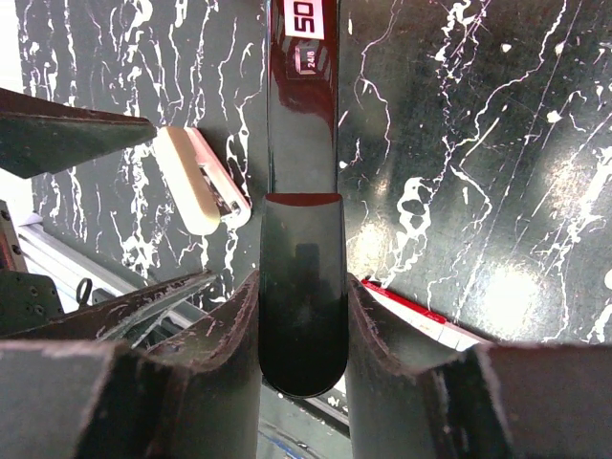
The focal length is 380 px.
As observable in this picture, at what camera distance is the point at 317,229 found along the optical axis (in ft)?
0.379

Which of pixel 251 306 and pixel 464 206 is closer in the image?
pixel 251 306

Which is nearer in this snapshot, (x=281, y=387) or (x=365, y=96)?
(x=281, y=387)

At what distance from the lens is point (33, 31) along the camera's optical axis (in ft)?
1.474

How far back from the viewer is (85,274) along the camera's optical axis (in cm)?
50.2

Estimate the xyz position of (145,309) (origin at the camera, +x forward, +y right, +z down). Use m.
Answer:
(0.166, -0.073, 0.034)

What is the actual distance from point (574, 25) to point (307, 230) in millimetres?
199

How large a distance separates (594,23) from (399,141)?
0.118 meters

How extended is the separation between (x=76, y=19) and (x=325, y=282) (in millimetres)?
460

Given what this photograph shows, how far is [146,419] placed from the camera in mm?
45

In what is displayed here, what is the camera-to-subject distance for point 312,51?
0.124m

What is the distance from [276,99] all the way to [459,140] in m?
0.160

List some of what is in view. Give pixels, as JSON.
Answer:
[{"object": "small red-and-white staple box", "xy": [421, 323]}]

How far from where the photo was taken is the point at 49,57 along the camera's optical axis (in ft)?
1.462

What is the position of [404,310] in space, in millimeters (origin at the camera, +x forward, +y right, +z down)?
(277, 70, 57)

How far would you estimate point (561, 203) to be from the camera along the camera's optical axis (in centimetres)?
22.0

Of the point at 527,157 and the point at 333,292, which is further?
the point at 527,157

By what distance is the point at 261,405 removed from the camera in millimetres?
395
